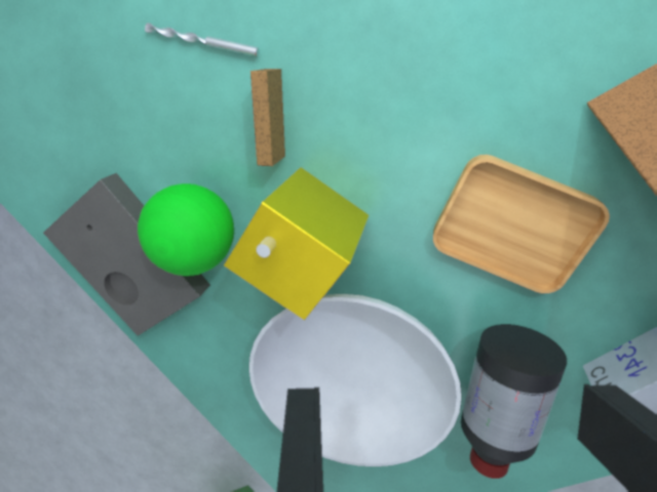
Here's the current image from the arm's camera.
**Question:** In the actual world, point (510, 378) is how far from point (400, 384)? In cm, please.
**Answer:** 10.7 centimeters

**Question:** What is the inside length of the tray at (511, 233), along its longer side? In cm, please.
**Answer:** 8.9 centimeters

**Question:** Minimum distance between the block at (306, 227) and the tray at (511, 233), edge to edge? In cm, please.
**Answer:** 4.7 centimeters

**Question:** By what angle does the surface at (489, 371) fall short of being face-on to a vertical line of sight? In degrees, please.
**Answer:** 52°

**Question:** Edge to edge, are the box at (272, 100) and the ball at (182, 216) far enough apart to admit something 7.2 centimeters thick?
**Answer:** No

